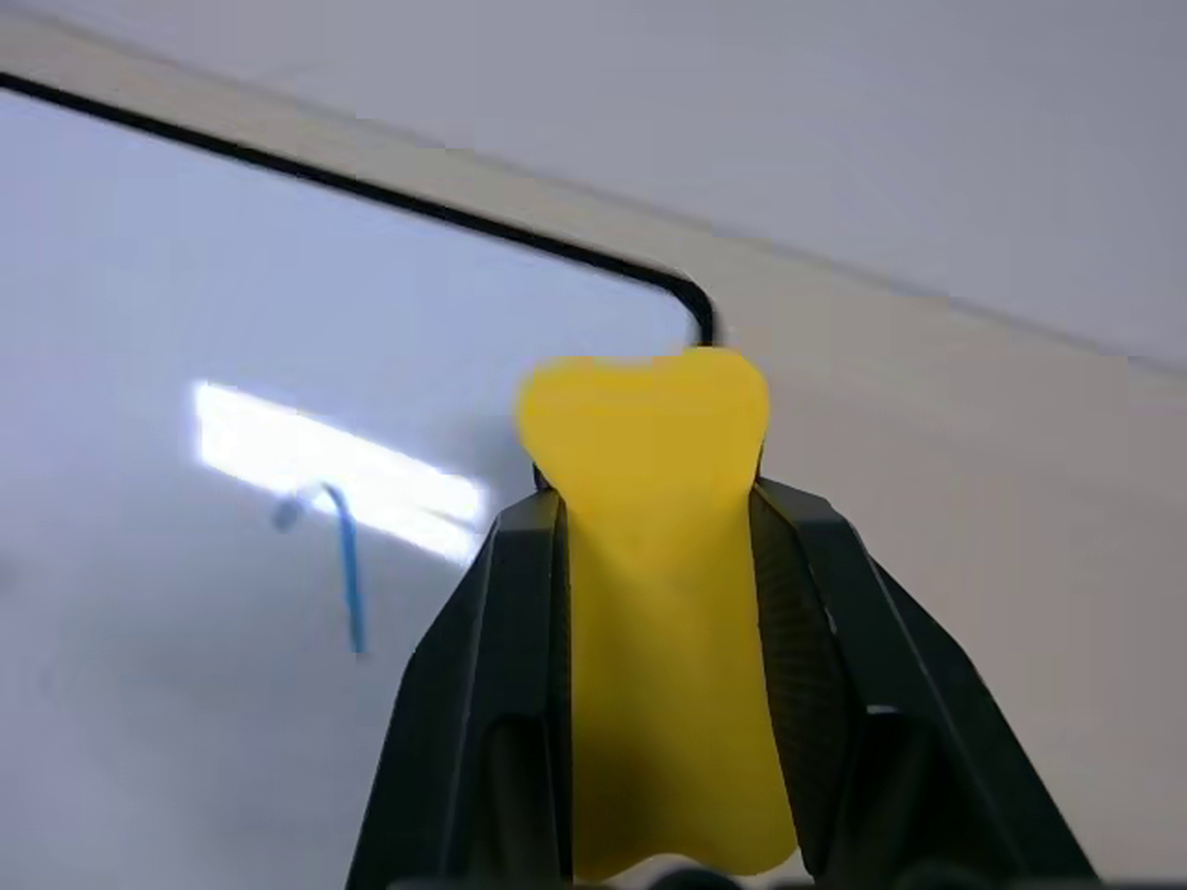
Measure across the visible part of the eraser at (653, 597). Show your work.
Real size ~ 6.3 cm
Opposite edges: (639, 360), (670, 852)
Size in the image = sqrt((670 - 639)**2 + (852 - 360)**2) = 493 px
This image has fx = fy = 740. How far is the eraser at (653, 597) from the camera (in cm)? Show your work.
Distance from the camera = focal length * real size / size in the image = 740 * 6.3 / 493 = 9.5 cm
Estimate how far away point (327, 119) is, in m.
0.183
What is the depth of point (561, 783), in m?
0.067
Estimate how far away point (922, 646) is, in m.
0.067
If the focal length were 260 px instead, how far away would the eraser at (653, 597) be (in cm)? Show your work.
Distance from the camera = focal length * real size / size in the image = 260 * 6.3 / 493 = 3.3 cm
